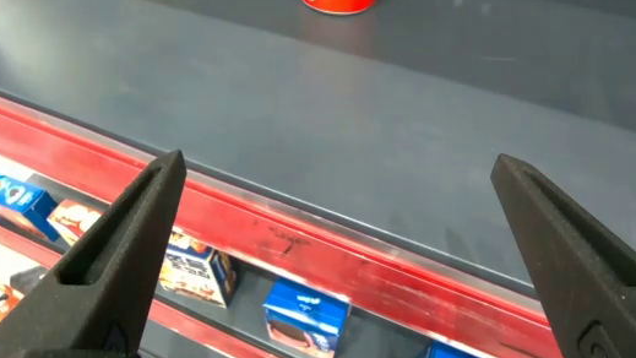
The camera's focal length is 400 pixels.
For point (314,330) and the shelf located at (413,103), which is farther from the camera? point (314,330)
How far from the camera would you say point (256,3) is? Roughly is fine. 37 cm
Estimate how far from the lens point (17,120) is. Roughly is fine. 30 cm
